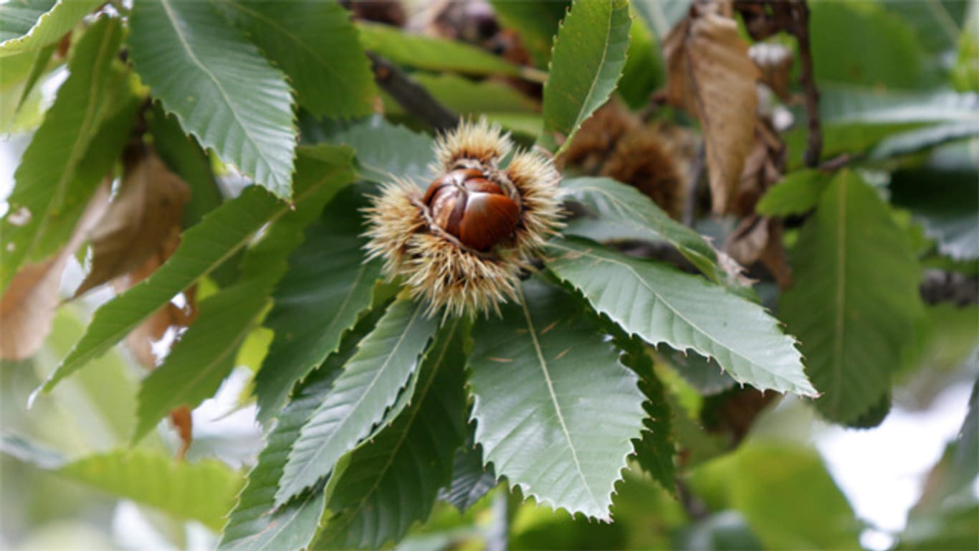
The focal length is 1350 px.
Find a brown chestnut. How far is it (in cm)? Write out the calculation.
Position in the image: (472, 208)
Edges: (428, 185), (513, 230)
Size in pixels = √((513 - 428)² + (230 - 185)²) = 96 px
Actual size ≈ 3.2 cm
Depth = focal length × actual size / size in pixels = 1350 × 3.2 / 96 = 45.0 cm
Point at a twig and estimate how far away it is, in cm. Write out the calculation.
Position in the image: (411, 95)
Edges: (367, 56), (451, 128)
Size in pixels = √((451 - 367)² + (128 - 56)²) = 111 px
Actual size ≈ 4.8 cm
Depth = focal length × actual size / size in pixels = 1350 × 4.8 / 111 = 58.4 cm
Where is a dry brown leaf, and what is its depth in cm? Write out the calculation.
Position in the image: (135, 218)
Edges: (80, 294), (165, 165)
Size in pixels = √((165 - 80)² + (294 - 165)²) = 154 px
Actual size ≈ 6.3 cm
Depth = focal length × actual size / size in pixels = 1350 × 6.3 / 154 = 55.2 cm
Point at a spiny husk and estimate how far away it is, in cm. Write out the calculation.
Position in the image: (446, 253)
Edges: (406, 280), (543, 157)
Size in pixels = √((543 - 406)² + (280 - 157)²) = 184 px
Actual size ≈ 6.3 cm
Depth = focal length × actual size / size in pixels = 1350 × 6.3 / 184 = 46.2 cm
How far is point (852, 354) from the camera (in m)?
0.573
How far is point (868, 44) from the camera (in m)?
0.759
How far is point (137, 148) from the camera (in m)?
0.574
